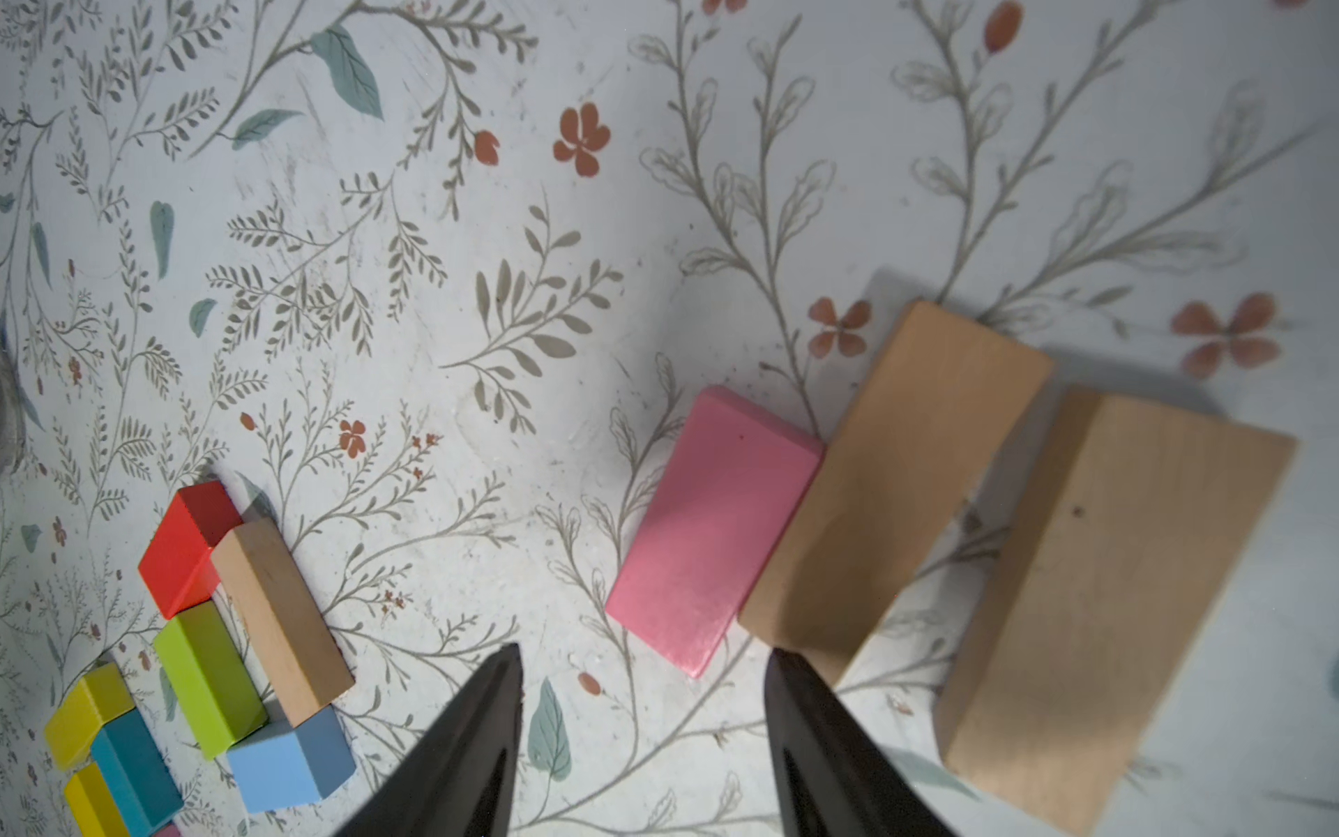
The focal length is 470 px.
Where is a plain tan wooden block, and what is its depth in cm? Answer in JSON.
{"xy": [1151, 486], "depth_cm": 7.7}
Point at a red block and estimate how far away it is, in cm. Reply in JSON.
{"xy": [178, 573], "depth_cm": 20.4}
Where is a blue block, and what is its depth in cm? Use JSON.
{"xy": [141, 786], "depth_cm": 25.8}
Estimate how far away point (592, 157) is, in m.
0.123
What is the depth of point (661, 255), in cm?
11.9
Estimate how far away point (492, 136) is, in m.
0.134
